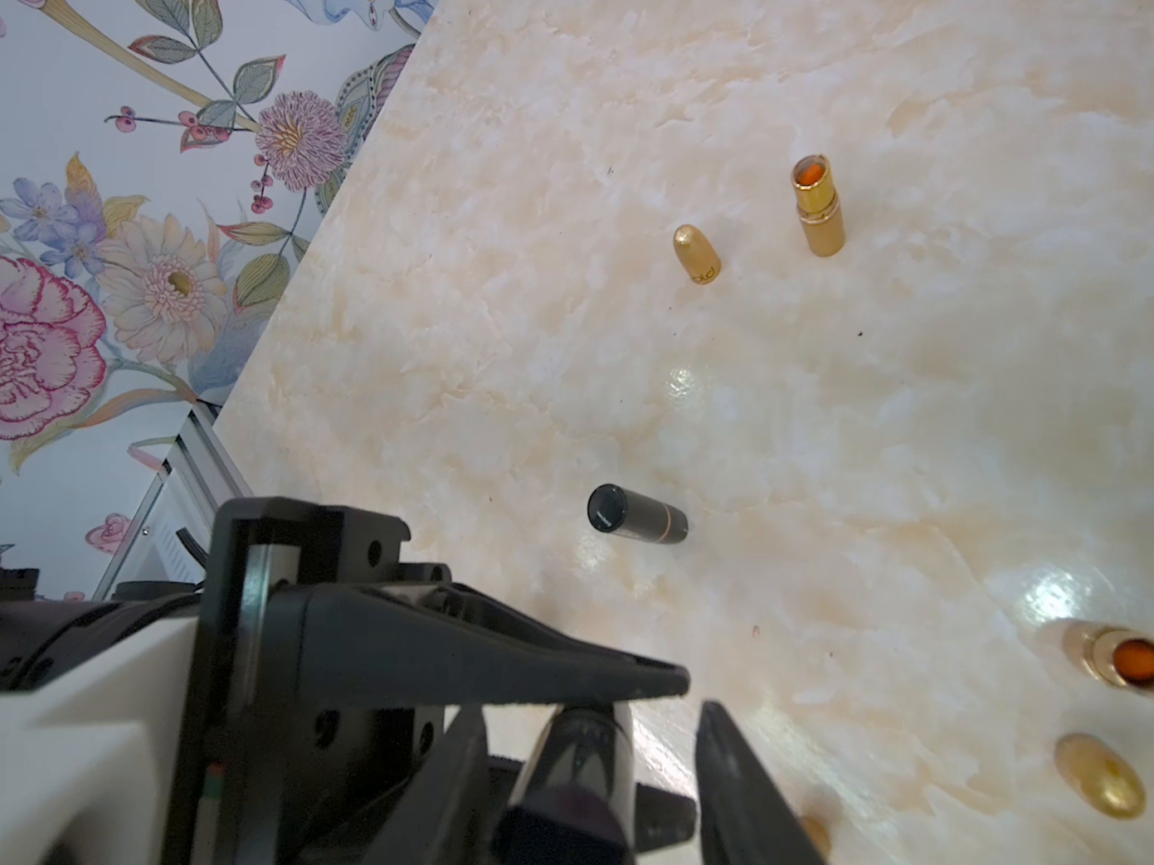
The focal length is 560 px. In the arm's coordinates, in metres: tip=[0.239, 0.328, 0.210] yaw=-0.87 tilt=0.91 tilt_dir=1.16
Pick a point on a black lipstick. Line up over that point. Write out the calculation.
Black lipstick: pixel (577, 766)
Spot straight below the gripper: (632, 728)
Gap right in the picture ≈ -0.001 m
Gap up in the picture ≈ -0.003 m
Picture right, in the arm's axes = (cos(yaw), sin(yaw)) = (cos(-0.87), sin(-0.87)) = (0.645, -0.764)
Picture up, in the arm's axes = (-sin(yaw), cos(yaw)) = (0.764, 0.645)
Move = gap right * picture right + gap up * picture up = -0.001 * (0.645, -0.764) + (-0.003) * (0.764, 0.645) = (-0.003, -0.001) m
Goal = tip + move = (0.239, 0.328) + (-0.003, -0.001) = (0.236, 0.327) m
Length of the move = sqrt((-0.003)^2 + (-0.001)^2) = 0.003 m
Lined up before the move (within 0.02 m)? 0.003 < 0.02, so yes
